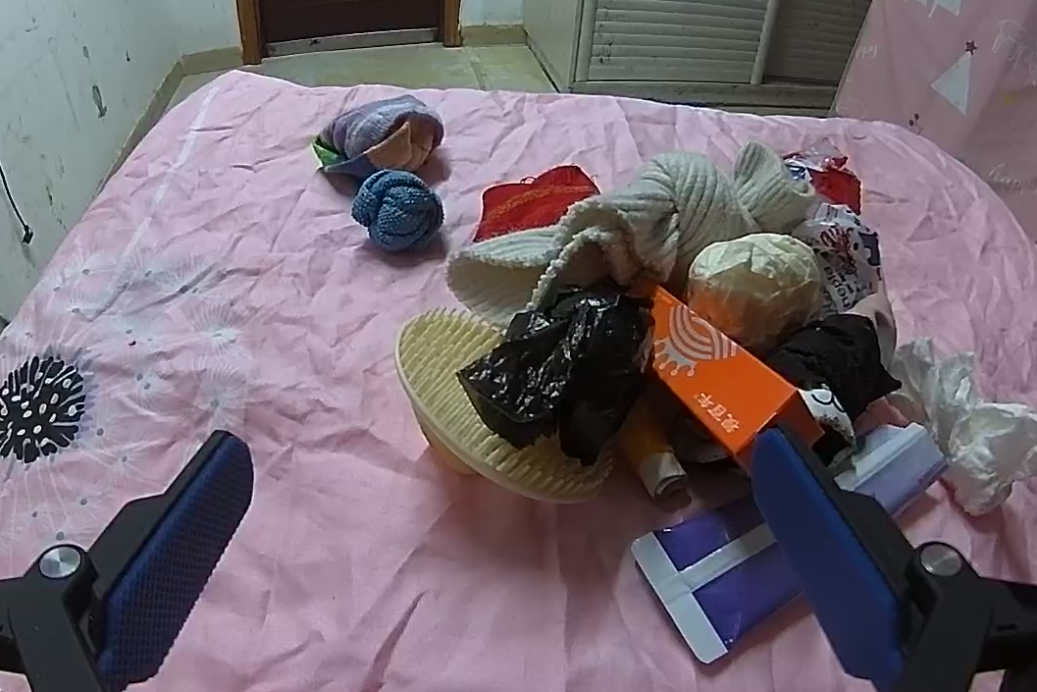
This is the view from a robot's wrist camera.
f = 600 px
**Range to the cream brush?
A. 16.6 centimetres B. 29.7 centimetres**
A. 16.6 centimetres

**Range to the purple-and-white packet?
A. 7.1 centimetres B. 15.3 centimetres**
B. 15.3 centimetres

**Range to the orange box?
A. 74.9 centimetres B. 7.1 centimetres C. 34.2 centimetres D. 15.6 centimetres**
D. 15.6 centimetres

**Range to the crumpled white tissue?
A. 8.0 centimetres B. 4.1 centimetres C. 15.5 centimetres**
C. 15.5 centimetres

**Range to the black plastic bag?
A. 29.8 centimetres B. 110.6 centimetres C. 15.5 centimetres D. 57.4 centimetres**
C. 15.5 centimetres

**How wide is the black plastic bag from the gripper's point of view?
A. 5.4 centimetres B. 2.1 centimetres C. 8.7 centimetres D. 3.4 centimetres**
A. 5.4 centimetres

